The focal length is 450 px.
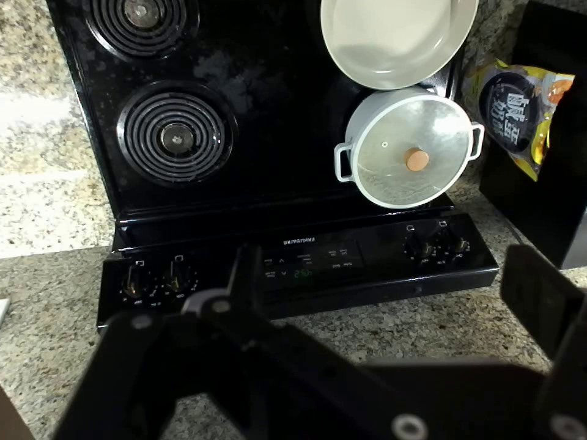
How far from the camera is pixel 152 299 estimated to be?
2.586 feet

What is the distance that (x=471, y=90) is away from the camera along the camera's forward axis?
94.9 cm

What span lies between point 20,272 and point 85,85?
1.473 ft

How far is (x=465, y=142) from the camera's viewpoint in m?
0.854

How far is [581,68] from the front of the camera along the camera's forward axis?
2.576 feet

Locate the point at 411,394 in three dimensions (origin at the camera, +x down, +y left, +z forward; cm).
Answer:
(3.4, -2.3, 8.6)

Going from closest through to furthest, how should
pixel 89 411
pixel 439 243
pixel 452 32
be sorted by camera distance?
pixel 89 411 → pixel 452 32 → pixel 439 243

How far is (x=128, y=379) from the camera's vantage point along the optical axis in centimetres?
8.8

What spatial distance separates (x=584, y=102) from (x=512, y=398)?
0.886 meters

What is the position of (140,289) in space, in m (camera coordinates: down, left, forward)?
(0.121, 0.264, 0.780)

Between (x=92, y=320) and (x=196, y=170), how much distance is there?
34.9 cm

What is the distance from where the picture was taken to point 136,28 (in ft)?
2.448

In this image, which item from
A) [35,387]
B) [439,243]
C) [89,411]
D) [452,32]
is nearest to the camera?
[89,411]

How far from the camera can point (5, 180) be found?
0.914 meters

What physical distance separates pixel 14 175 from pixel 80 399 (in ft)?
3.232

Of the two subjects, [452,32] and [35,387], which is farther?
[452,32]

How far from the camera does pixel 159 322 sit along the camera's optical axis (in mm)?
108

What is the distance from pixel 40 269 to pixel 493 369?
106.3cm

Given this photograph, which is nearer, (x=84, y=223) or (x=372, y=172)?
(x=372, y=172)

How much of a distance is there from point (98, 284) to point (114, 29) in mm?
502

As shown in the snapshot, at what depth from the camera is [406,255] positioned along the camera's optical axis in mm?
927

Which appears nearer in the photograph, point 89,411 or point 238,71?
point 89,411

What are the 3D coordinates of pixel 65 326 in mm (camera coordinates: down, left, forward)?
(201, 429, 851)
